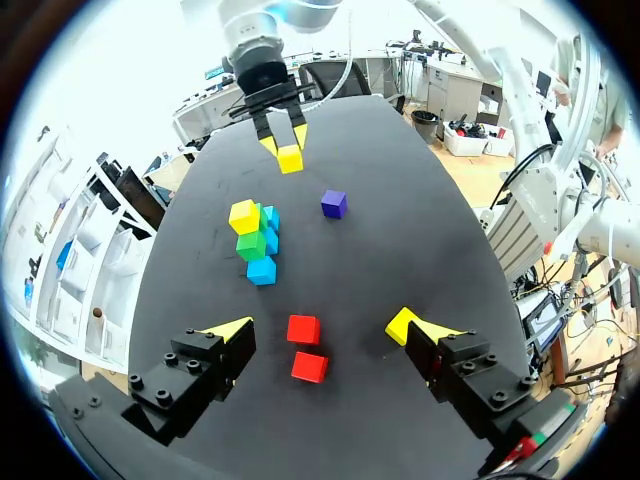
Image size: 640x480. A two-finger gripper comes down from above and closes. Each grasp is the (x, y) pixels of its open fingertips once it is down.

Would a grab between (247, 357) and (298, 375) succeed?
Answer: No

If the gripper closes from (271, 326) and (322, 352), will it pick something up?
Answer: No

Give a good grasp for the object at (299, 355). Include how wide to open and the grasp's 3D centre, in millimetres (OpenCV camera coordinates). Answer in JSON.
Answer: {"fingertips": [[290, 361], [335, 372]], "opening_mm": 54, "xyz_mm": [-19, 140, 211]}

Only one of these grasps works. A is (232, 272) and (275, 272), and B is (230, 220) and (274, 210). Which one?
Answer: B

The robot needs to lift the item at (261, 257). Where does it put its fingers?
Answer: [[233, 253], [266, 203]]

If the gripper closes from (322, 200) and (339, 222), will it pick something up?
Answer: Yes

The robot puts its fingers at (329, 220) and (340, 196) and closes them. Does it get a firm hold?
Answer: Yes

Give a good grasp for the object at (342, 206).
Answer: [[319, 207], [351, 211]]

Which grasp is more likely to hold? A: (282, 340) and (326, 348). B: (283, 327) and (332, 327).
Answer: B

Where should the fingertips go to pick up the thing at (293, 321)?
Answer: [[286, 330], [328, 335]]

